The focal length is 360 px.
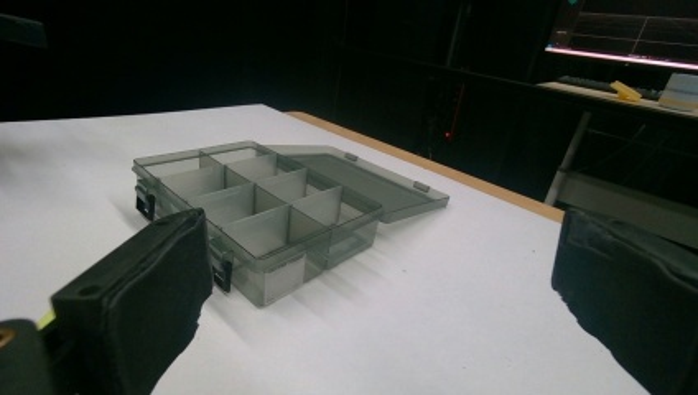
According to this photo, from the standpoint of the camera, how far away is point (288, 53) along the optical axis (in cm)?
125.0

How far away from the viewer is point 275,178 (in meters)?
0.334

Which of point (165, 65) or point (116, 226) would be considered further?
point (165, 65)

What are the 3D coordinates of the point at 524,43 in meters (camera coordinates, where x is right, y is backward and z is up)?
(0.798, -1.612, 0.698)

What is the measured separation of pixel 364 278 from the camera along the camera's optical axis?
28.5cm

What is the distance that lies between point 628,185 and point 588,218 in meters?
1.783

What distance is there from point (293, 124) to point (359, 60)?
0.925 meters

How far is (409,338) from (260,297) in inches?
4.01

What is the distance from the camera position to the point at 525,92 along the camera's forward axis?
1.150 m

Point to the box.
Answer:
(255, 214)

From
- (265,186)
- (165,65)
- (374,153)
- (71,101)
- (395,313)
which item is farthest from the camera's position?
(165,65)

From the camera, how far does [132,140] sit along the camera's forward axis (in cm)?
47.4

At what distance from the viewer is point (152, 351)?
6.5 centimetres

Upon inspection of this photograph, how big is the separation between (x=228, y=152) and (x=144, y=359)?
1.161ft

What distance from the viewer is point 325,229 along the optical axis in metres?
0.265

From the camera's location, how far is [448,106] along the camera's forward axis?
2002mm

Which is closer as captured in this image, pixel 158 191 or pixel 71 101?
pixel 158 191

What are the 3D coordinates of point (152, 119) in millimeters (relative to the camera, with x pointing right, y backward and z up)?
(-309, -561, 123)
